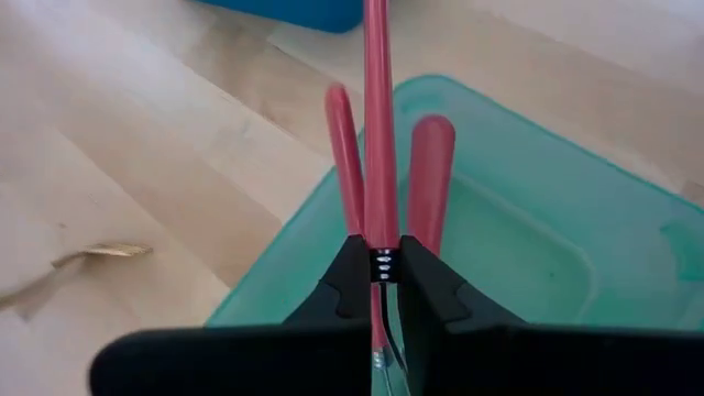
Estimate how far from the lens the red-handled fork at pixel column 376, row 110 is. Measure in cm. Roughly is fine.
Somewhere near 11 cm.
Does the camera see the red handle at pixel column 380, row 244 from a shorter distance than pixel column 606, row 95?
yep
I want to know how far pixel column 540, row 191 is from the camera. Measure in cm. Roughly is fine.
19 cm.
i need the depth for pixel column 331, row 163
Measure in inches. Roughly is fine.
That's 9 in.
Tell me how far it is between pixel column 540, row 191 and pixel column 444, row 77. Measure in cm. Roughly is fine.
That's roughly 9 cm.
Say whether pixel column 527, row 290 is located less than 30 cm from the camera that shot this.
yep
